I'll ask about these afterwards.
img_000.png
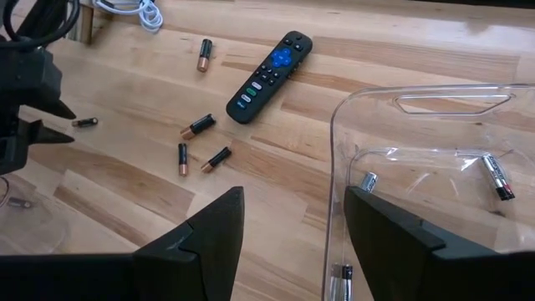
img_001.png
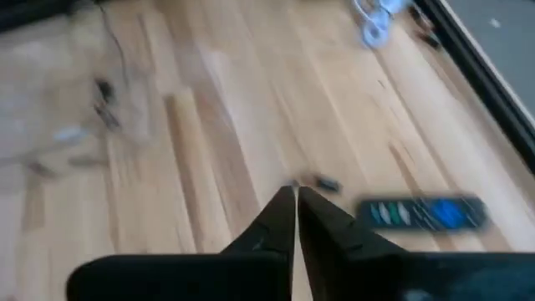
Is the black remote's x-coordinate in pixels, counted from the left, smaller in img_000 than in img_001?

Yes

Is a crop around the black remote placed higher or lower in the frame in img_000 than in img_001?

Higher

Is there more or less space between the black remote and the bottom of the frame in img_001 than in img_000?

Less

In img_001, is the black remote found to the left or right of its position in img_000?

Right

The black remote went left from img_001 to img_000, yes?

Yes

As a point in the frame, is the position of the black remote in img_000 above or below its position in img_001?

Above

